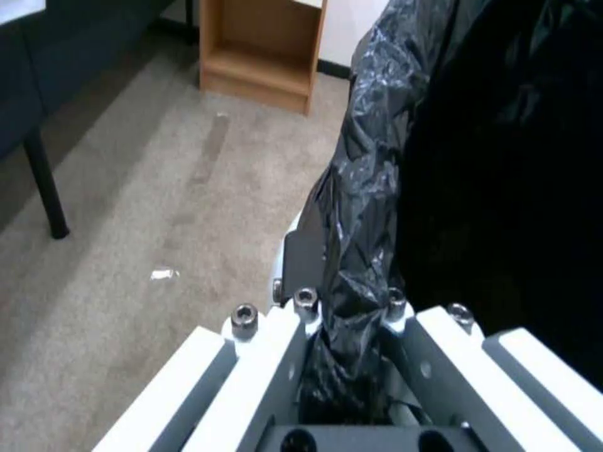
Could you check which is nearer to the camera, pixel (206, 277) or pixel (281, 108)?
=> pixel (206, 277)
Please identify which of pixel (30, 428) and pixel (293, 317) is nearest the camera.
=> pixel (293, 317)
Let me know the depth of pixel (28, 317). (Unit: inches)
=> 19.0
From the camera, how far is pixel (286, 328)? (Unit: inches)
=> 3.3
Tell me the distance between the camera and pixel (179, 172). (Unit: inches)
=> 30.7
How distant is pixel (281, 108) from pixel (28, 317)? (Unit: inches)
=> 32.9
